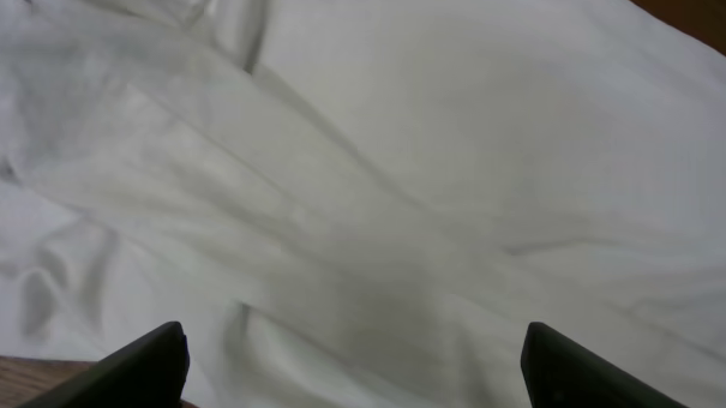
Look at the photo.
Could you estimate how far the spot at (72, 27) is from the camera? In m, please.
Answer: Approximately 0.157 m
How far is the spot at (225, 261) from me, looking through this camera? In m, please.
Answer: Approximately 0.166 m
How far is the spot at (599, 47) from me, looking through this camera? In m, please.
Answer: Approximately 0.246 m
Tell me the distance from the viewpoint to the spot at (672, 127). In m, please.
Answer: Approximately 0.259 m
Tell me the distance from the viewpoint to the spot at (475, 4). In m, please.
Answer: Approximately 0.220 m
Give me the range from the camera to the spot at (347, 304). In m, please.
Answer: Approximately 0.180 m
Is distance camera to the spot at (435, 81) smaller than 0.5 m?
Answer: Yes
